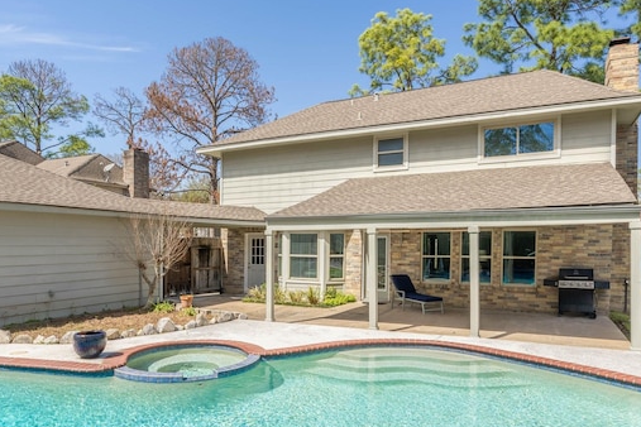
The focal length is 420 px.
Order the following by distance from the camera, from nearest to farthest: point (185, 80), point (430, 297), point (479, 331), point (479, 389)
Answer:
point (479, 389) → point (479, 331) → point (430, 297) → point (185, 80)

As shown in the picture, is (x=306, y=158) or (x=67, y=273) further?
(x=306, y=158)

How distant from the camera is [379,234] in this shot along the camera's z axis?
44.9 feet

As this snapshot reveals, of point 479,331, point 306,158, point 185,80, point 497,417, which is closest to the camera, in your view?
point 497,417

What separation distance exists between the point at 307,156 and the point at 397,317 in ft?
21.0

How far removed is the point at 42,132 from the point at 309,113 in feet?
98.5

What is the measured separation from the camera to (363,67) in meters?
27.6

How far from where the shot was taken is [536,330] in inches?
383

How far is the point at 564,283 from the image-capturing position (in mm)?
10968

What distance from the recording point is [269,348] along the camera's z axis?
26.3 ft

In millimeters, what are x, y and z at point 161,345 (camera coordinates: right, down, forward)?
(-3171, 2624, 8069)

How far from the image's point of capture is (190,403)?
226 inches

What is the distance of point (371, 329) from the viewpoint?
9.71m

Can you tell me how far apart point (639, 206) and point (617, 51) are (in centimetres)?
763

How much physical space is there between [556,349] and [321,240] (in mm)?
7345

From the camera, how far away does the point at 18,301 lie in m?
9.41

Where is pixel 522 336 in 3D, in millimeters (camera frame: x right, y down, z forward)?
(4310, 2643, 9128)

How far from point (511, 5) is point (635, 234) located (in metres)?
20.4

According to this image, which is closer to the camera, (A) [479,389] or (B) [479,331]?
(A) [479,389]

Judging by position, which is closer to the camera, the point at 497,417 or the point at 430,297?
the point at 497,417

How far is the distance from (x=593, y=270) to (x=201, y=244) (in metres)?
12.2

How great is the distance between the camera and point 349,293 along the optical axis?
13.7m

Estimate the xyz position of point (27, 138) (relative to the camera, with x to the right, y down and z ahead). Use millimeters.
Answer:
(-25080, -6425, 34386)
